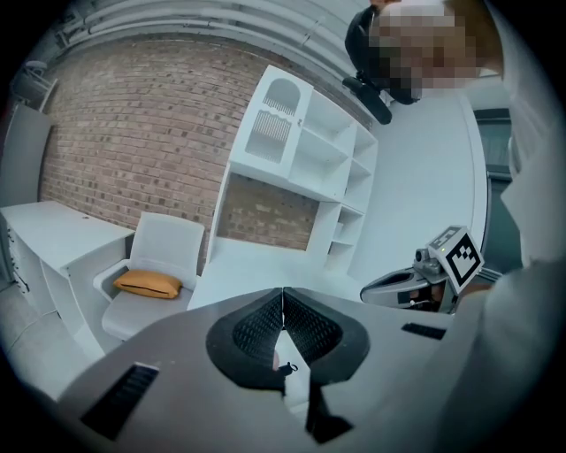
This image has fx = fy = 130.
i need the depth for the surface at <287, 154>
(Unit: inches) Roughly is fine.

roughly 24 in

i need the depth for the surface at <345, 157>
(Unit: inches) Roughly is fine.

roughly 32 in

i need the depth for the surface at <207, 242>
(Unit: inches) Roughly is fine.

roughly 33 in

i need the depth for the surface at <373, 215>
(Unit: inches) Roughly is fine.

roughly 43 in

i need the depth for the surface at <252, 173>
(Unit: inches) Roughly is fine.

roughly 27 in

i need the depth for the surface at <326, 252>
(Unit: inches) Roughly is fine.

roughly 33 in

